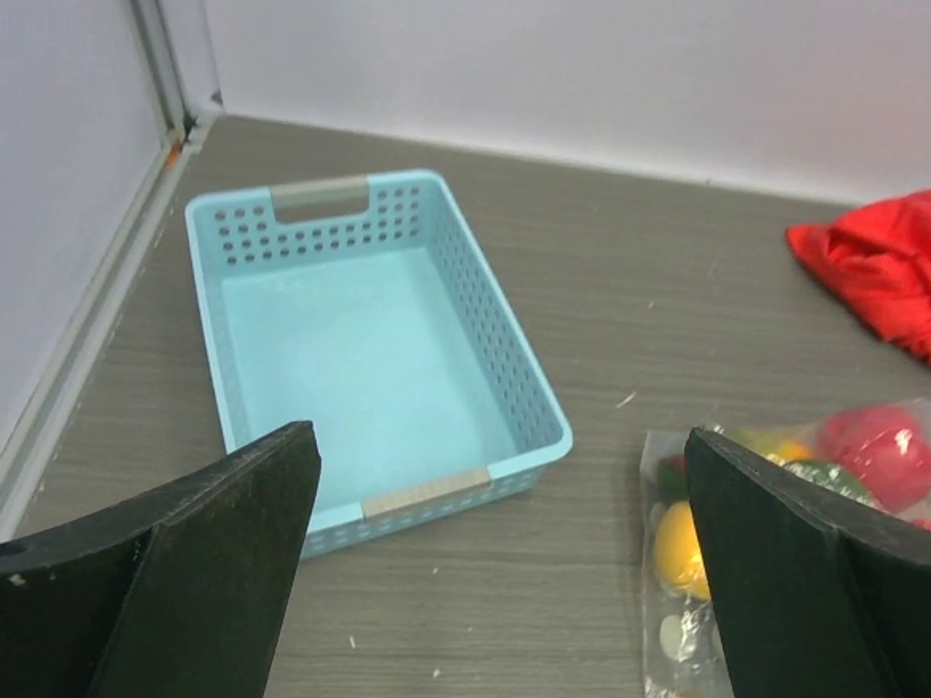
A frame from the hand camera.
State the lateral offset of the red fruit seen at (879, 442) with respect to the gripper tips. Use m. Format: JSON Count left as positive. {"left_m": -0.254}
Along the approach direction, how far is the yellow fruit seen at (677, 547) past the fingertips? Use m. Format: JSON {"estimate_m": 0.093}
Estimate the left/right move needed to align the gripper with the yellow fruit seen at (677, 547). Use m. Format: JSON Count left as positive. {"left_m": -0.116}
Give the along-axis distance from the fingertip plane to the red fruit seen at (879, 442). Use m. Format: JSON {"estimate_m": 0.147}
